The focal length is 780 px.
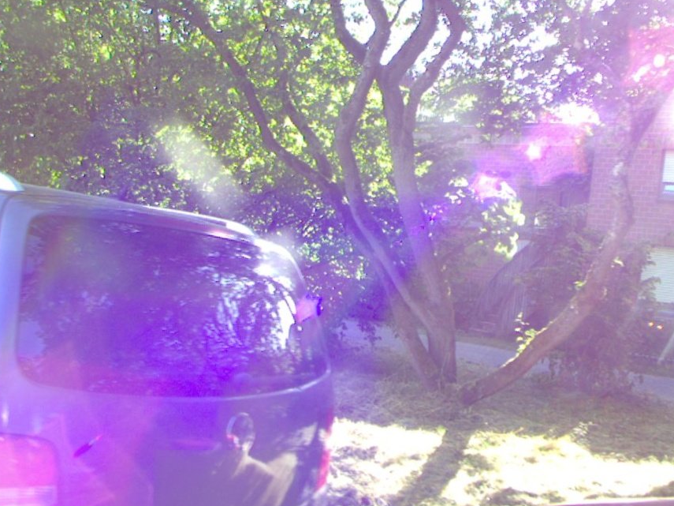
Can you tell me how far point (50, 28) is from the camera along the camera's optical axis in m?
8.78

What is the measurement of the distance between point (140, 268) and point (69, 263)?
0.26 meters

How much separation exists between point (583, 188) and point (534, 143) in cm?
278

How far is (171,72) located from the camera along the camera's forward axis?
835 cm

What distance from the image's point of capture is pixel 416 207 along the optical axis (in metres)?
7.74

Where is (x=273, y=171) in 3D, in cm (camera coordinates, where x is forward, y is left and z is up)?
(1020, 80, 102)

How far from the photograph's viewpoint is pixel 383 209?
9.38 meters

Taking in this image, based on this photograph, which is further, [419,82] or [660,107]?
[419,82]

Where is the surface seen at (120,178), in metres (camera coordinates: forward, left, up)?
(7.64, 2.09, 0.70)

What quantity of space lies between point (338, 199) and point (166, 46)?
2.35 m

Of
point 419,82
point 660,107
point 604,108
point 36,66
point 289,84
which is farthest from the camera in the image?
point 604,108

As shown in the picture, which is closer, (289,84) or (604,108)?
(289,84)

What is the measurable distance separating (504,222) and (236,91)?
13.3 feet

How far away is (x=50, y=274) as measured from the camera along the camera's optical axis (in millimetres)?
1926

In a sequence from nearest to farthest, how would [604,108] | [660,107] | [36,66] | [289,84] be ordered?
[660,107] < [36,66] < [289,84] < [604,108]

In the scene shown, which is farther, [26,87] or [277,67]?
[277,67]

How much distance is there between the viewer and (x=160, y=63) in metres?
7.79

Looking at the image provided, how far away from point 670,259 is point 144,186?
14.5 meters

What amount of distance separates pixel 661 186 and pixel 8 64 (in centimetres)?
1538

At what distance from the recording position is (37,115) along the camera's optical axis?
7971mm

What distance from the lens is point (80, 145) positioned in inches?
296

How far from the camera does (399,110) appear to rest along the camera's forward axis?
7665 mm

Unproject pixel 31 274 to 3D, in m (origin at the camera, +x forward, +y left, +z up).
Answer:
(1.95, 0.75, -0.05)
